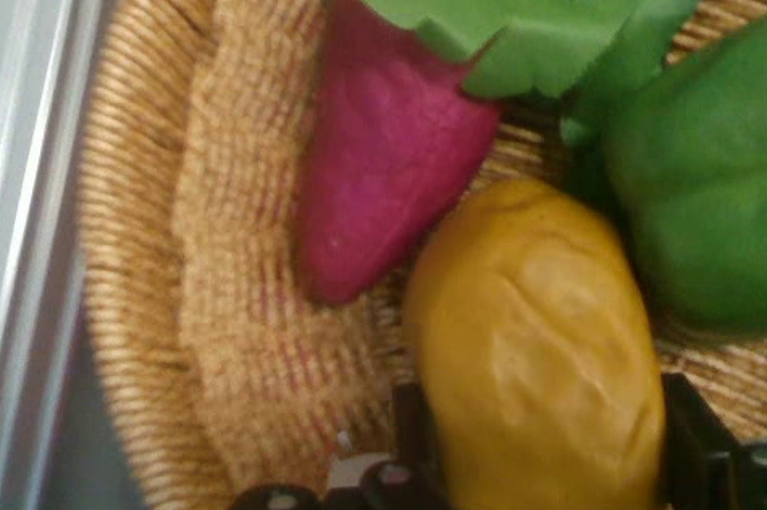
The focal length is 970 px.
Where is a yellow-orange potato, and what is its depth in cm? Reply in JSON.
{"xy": [541, 368], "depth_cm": 16.7}
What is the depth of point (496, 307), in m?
0.173
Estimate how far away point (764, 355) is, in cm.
23.4
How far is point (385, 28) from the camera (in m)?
0.207
